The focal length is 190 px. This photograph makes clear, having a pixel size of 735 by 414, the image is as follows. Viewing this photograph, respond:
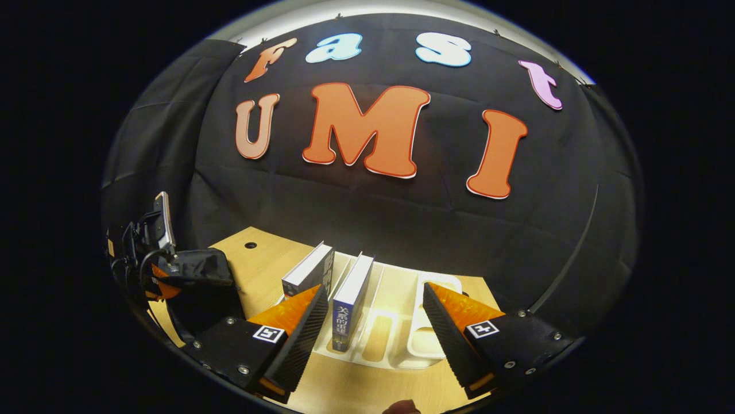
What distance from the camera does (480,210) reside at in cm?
48.5

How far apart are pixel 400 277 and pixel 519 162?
1.638 ft

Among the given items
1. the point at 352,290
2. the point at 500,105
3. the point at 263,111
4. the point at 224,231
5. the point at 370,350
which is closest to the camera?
the point at 352,290

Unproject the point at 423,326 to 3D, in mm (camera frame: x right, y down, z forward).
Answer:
(91, 218, 244)

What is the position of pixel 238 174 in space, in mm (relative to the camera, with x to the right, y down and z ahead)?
(-591, -192, 665)

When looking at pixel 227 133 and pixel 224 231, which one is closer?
pixel 227 133

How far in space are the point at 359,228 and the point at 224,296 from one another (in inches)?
19.13

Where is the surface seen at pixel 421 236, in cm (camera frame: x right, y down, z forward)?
(16.8, 8.8, 57.2)

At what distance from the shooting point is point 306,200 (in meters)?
0.624

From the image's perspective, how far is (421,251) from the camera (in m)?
0.599

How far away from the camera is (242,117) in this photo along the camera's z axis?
54.6 cm

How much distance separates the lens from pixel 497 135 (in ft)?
1.249

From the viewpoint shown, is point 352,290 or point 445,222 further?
point 445,222

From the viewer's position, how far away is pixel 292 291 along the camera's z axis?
21.9 cm

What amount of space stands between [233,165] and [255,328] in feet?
2.869

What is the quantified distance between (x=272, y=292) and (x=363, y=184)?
454 millimetres

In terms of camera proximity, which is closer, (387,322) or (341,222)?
(387,322)

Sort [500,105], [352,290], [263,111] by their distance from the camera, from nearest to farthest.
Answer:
[352,290], [500,105], [263,111]

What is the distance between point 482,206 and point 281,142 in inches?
27.58

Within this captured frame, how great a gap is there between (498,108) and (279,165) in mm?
747

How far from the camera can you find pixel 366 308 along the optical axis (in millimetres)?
423

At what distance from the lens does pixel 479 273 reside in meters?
0.578

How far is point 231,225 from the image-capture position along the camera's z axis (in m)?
0.833
